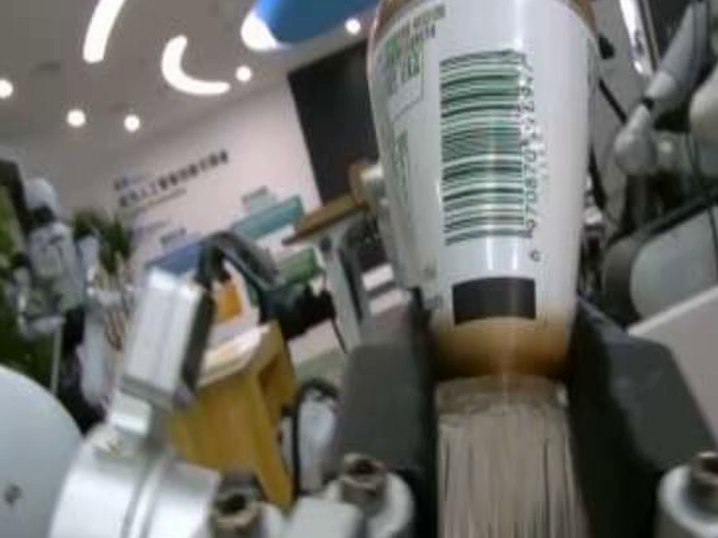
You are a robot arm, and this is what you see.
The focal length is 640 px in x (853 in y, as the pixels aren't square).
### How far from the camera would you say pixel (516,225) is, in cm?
Pixel (516,225) sits about 13 cm away.

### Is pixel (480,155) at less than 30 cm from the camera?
Yep

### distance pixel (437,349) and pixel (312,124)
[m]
Somewhere around 6.44 m.

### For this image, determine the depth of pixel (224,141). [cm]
That's 658 cm.

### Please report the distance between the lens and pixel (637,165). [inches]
Depth: 62 in.

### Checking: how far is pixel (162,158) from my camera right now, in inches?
The depth is 262 in.

